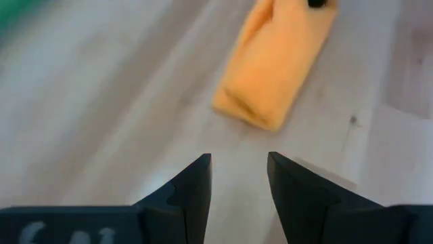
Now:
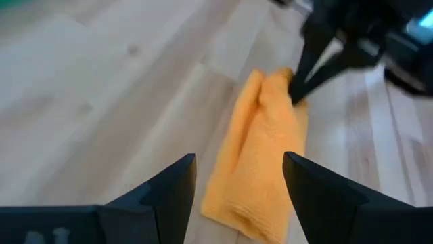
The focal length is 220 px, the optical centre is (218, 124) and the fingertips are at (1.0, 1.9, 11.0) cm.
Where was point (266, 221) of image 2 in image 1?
[266, 108]
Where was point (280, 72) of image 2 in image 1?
out of view
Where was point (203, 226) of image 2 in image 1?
[215, 121]
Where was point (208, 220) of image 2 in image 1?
[218, 115]
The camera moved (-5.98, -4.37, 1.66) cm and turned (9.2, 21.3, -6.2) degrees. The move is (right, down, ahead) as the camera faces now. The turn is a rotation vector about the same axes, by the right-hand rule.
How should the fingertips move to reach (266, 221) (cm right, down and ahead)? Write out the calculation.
Match in image 1: (266, 108)
Lens distortion: small
With the camera's turn undone = (266, 108) rotated by (-9.2, -21.3, 6.2) degrees = (183, 145)
Parallax in x = 183 - 266 = -83 px
Pixels from centre = 183 - 218 = -35 px
Depth = (focal length × move right - pixels from centre × move ahead) / parallax = (220 × (-5.98) - (-35) × 1.66) / (-83) = (-1315.6 - (-58.1)) / (-83) = -1257.5 / (-83) = 15.2 cm
Right of the camera = (x - centre x) × depth / focal length = (266 - 218) × 15.2 / 220 = 3.3 cm
Down from the camera = (y - centre y) × depth / focal length = (221 - 124) × 15.2 / 220 = 6.7 cm
From the fingertips = (right, down, depth) - fingertips = (3.3, 6.7, 15.2) - (1.0, 1.9, 11.0) = (2.3, 4.8, 4.2) cm
Between the fingers? no
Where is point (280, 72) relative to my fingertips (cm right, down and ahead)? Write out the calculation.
Match in image 1: out of view, so can't triangulate
Depth by eye ≈ 22.9 cm
Right of the camera = (x - centre x) × depth / focal length = (280 - 218) × 22.9 / 220 = 6.5 cm
Down from the camera = (y - centre y) × depth / focal length = (72 - 124) × 22.9 / 220 = -5.4 cm
From the fingertips = (right, down, depth) - fingertips = (6.5, -5.4, 22.9) - (1.0, 1.9, 11.0) = (5.5, -7.3, 11.9) cm
Between the fingers? no
